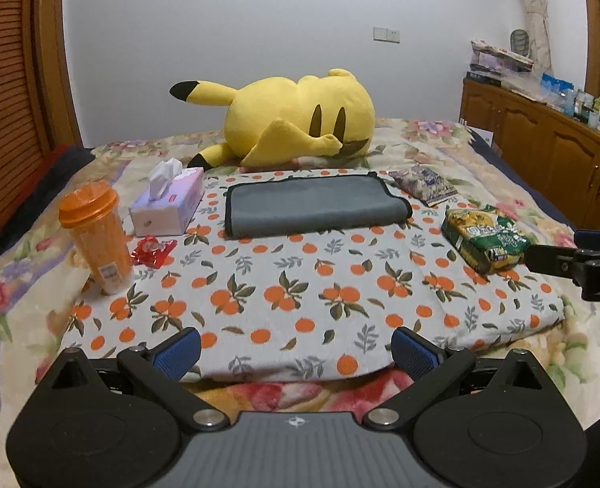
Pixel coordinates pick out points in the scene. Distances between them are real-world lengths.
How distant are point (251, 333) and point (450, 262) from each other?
0.29m

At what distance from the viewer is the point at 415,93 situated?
1611 millimetres

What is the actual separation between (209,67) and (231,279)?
5.044 feet

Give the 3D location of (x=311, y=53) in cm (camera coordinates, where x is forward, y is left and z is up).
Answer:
(143.3, -6.7, 108.7)

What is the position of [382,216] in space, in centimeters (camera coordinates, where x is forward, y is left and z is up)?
(45.5, -12.9, 4.5)

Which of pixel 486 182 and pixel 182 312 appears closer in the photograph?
pixel 182 312

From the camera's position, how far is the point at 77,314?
0.968 feet

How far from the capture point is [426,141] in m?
0.92

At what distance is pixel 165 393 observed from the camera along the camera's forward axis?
2.57 inches

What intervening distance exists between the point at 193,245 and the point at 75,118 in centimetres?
175.4

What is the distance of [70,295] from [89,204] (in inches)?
7.63

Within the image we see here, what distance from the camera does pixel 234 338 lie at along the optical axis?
0.29 meters

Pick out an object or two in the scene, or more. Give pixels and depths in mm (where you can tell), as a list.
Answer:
- tissue box (168, 204): 411 mm
- bed (24, 288)
- yellow plush toy (295, 116)
- orange-print cloth (295, 288): 348 mm
- sealed green snack bag (486, 240): 367 mm
- orange bottle (96, 240): 282 mm

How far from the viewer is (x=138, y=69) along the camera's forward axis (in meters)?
1.32

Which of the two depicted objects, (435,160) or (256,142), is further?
(435,160)

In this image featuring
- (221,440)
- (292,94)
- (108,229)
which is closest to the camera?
(221,440)

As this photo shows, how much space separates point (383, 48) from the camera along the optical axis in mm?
1434

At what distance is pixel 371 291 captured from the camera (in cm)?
34.3
